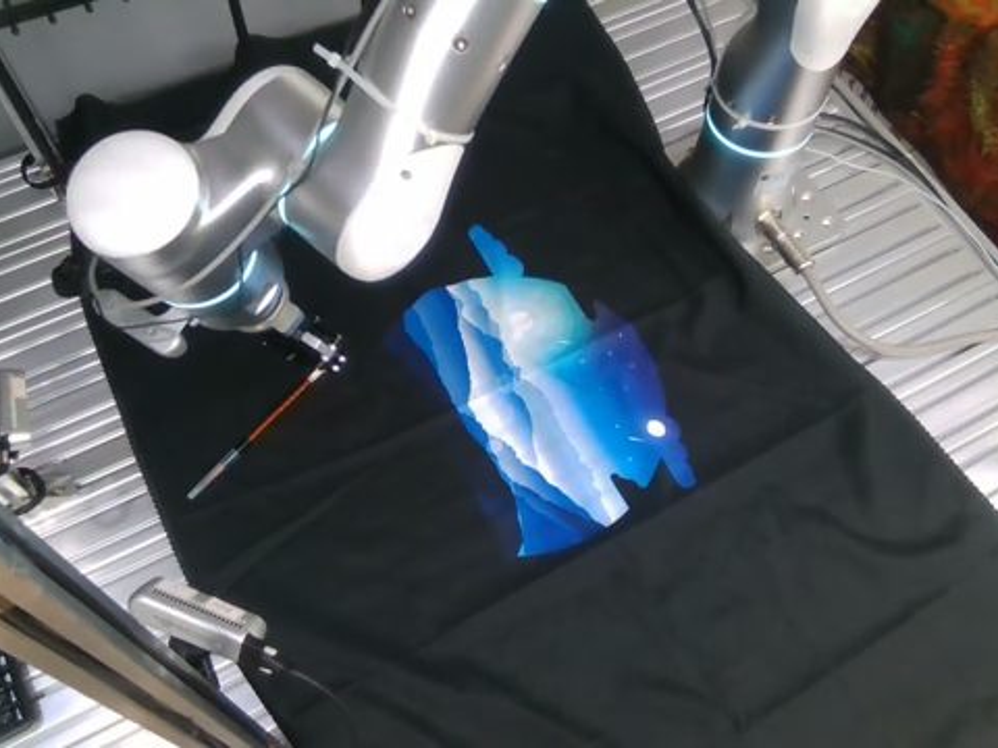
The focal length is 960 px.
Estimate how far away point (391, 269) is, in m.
0.715
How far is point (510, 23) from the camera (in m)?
0.628
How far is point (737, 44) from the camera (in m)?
1.006
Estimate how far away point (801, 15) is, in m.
0.897
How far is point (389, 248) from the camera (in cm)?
68.9
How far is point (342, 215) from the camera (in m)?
0.671
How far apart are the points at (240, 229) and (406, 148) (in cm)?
14.6
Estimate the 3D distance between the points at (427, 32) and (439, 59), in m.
0.018
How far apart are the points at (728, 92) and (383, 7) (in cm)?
51.9
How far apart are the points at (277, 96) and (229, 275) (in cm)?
14.6
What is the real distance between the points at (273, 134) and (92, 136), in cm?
11.8
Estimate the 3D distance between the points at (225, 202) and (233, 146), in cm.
4.0
